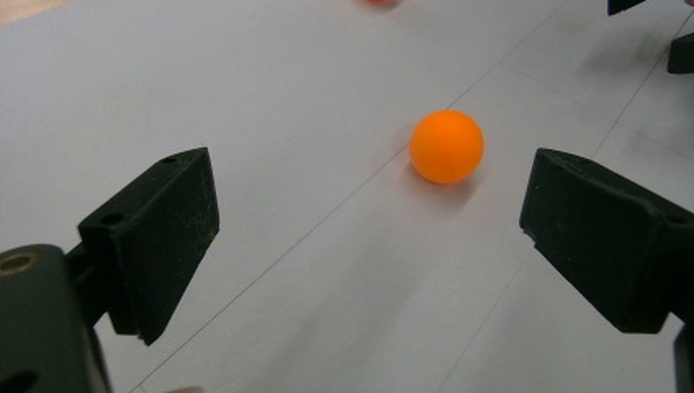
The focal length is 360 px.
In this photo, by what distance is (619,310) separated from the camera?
6.8 cm

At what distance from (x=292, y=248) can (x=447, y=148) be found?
3.70 inches

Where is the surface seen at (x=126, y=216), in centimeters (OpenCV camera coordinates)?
(-4.0, 0.4, 6.4)

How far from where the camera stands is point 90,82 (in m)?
0.243

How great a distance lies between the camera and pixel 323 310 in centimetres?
16.4

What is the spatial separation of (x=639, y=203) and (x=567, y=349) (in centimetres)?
12.6

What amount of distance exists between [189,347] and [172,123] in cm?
14.0

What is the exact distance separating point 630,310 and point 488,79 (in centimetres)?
23.3

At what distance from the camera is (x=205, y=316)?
15.9 cm

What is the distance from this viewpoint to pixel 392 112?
24.0 centimetres

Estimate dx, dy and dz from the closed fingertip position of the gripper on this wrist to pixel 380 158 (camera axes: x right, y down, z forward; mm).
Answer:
(16, -19, 109)

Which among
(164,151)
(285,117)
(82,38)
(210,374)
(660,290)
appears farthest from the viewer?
(82,38)

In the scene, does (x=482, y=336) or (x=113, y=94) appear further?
(x=113, y=94)

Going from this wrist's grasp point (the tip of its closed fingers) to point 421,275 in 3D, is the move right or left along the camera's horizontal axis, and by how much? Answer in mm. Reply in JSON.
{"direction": "right", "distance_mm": 32}

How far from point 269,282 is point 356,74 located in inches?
6.49

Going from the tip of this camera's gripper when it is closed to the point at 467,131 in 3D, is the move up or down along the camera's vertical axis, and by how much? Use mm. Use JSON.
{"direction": "up", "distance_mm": 29}

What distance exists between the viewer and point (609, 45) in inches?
11.82

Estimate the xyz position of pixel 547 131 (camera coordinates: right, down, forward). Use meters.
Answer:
(0.135, -0.044, 0.238)

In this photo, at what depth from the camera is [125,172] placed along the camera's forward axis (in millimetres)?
202

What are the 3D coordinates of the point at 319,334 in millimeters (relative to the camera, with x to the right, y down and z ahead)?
(-12, 61, 157)

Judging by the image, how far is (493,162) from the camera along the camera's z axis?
0.721ft

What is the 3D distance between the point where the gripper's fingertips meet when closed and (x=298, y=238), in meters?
0.086

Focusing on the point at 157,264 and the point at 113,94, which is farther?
the point at 113,94

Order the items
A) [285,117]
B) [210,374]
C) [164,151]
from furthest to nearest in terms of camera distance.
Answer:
[285,117]
[164,151]
[210,374]

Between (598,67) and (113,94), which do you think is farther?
(598,67)

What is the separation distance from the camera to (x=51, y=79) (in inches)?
9.56

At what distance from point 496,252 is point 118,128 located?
23.5 cm
